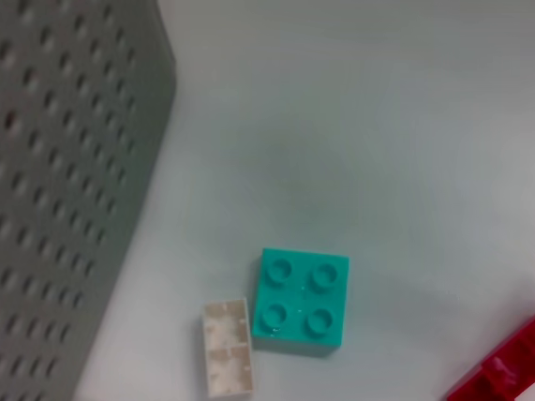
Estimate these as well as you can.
camera range to the dark red block located at (519, 365) ... 19 centimeters.
straight-line distance the teal block located at (301, 299) to the cream block located at (229, 349) ... 3 centimeters.
the cream block located at (229, 349) measured length ... 3 centimeters.
